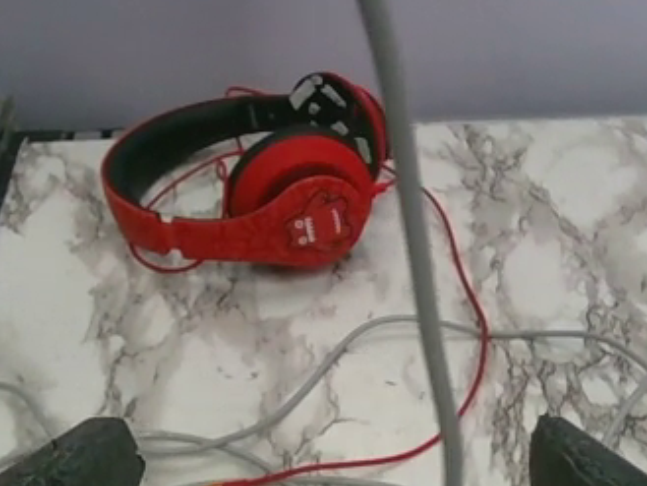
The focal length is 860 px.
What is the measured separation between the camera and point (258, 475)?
0.420 m

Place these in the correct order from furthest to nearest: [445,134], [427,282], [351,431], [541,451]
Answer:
[445,134] → [427,282] → [351,431] → [541,451]

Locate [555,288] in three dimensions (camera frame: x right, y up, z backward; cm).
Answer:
(14.7, -2.9, -53.4)

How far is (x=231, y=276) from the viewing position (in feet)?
1.786

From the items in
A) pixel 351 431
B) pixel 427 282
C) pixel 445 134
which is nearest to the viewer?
pixel 351 431

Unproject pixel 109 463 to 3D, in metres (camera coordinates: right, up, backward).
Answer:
(-0.033, -0.034, -0.131)

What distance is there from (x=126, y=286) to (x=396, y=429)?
20.0cm

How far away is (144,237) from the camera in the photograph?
533mm

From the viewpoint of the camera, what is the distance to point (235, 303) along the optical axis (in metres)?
0.524

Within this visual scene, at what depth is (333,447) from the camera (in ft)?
1.421

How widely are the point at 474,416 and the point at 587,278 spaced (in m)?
0.144

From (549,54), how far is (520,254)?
0.803 ft

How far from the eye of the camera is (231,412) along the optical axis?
45.4 cm

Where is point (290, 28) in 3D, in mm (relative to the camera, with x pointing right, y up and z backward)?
(-26, 168, -696)

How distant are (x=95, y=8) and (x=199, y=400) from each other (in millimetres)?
354

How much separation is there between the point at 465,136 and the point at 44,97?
1.122ft

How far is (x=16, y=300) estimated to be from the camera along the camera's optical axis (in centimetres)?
52.7

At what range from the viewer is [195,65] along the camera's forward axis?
71.0 centimetres

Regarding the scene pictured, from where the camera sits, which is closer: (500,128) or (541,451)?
(541,451)

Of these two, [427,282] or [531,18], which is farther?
[531,18]

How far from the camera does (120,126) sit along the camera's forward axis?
74.0 cm

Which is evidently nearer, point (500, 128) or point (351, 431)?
point (351, 431)

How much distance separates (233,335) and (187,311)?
0.036 m
